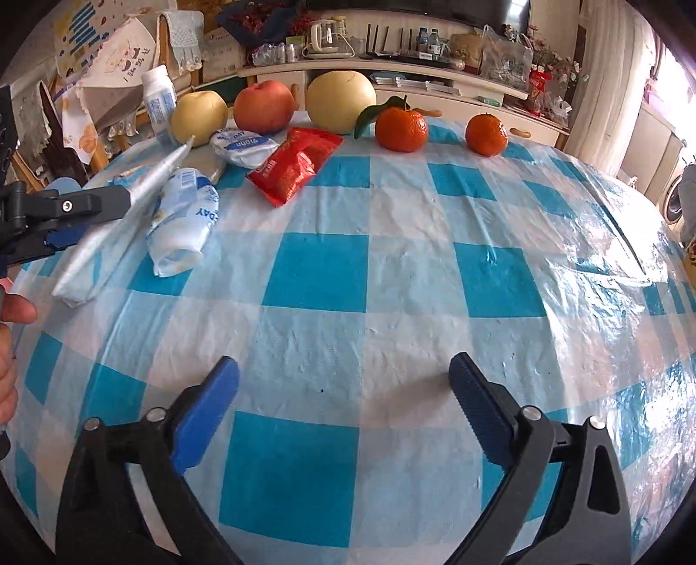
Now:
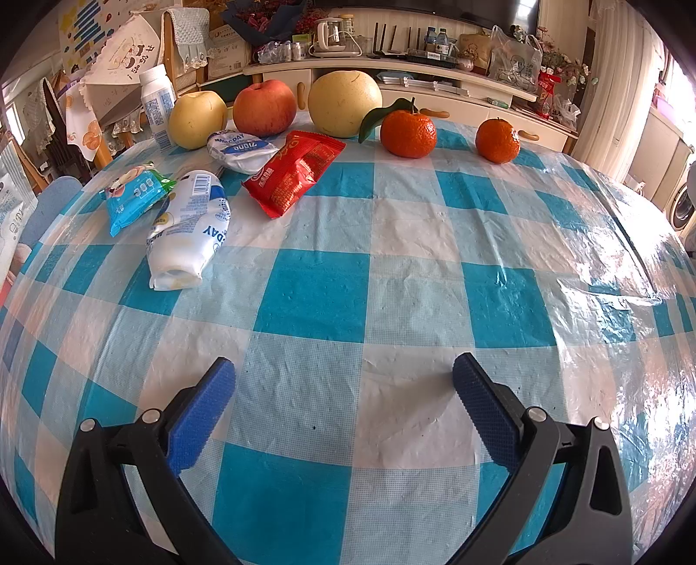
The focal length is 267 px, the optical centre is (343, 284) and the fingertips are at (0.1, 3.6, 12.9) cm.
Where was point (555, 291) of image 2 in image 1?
[543, 268]
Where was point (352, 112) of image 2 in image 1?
[348, 110]
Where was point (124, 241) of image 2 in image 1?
[131, 233]
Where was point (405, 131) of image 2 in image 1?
[398, 127]
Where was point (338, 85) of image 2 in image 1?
[334, 85]
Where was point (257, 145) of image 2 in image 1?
[258, 141]
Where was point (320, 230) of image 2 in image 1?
[321, 215]
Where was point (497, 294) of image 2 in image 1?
[488, 270]
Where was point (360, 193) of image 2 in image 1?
[358, 183]
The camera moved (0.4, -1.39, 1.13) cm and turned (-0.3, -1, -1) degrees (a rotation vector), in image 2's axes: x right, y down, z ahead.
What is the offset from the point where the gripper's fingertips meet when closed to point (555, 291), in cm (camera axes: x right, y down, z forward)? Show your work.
In image 1: (543, 268)
Lens distortion: too large to triangulate
Depth by eye ≈ 13.6 cm
Right of the camera ≈ 14.1 cm
Down from the camera ≈ 0.5 cm
Offset = (right, down, depth) - fingertips = (14.1, 0.5, 13.6) - (0.1, 3.6, 12.9) = (14.0, -3.1, 0.7) cm
Between the fingers? no
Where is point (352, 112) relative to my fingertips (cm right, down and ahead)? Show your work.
In image 1: (348, 110)
Lens distortion: too large to triangulate
Depth by eye ≈ 22.6 cm
Right of the camera ≈ 0.9 cm
Down from the camera ≈ -17.0 cm
Offset = (right, down, depth) - fingertips = (0.9, -17.0, 22.6) - (0.1, 3.6, 12.9) = (0.8, -20.6, 9.7) cm
Between the fingers? no
